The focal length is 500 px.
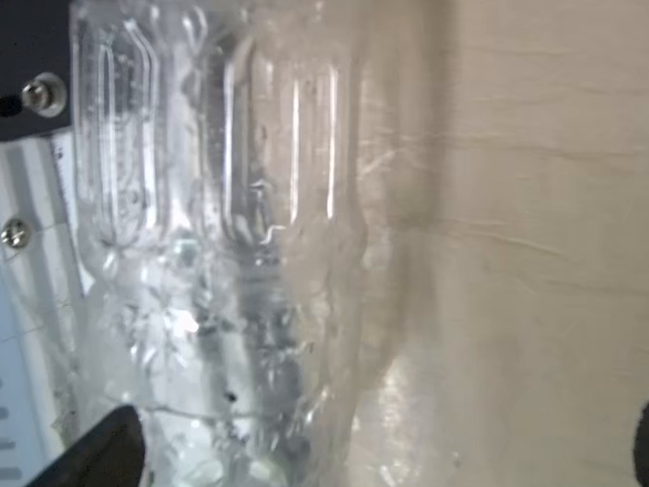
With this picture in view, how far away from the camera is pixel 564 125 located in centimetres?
11.9

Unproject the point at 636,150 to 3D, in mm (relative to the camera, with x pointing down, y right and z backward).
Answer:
(-21, 78, -114)

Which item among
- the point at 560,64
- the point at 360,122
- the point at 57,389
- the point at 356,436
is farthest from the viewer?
the point at 57,389

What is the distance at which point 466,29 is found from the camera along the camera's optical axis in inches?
4.80

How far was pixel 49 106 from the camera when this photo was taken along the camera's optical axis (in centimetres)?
16.5

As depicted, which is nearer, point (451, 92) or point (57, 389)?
point (451, 92)

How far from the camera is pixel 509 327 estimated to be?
13.6cm

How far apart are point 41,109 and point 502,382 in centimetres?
15.9

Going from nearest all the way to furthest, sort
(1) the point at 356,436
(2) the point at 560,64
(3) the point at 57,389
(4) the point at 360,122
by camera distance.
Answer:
(2) the point at 560,64
(4) the point at 360,122
(1) the point at 356,436
(3) the point at 57,389

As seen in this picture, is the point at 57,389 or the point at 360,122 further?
the point at 57,389

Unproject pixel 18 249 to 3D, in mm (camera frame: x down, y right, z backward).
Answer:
(0, -102, -189)

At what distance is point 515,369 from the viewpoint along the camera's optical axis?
5.43 inches

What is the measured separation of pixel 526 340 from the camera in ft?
0.44

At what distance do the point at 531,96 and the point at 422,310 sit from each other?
0.206ft

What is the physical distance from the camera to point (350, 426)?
0.16 meters

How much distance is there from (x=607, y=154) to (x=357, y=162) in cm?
6.6

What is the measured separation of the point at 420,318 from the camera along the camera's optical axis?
0.14 metres

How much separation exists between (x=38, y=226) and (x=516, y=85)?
0.528 feet

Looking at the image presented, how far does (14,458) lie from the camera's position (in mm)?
210

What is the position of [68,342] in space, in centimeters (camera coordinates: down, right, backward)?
(2.9, -8.5, -18.9)

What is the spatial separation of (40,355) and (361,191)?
0.422 ft

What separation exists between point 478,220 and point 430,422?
0.06 metres
